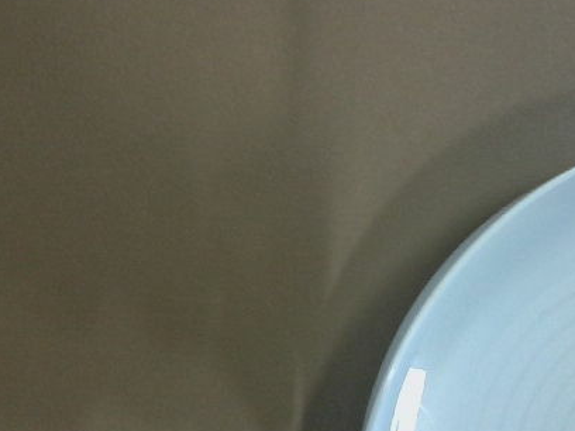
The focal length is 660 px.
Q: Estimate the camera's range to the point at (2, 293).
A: 6.1 in.
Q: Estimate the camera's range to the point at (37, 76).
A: 5.8 in.
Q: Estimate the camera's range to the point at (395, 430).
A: 6.9 in.
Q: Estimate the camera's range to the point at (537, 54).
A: 6.8 in.
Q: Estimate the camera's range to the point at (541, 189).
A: 6.1 in.
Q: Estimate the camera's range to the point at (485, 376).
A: 7.2 in.
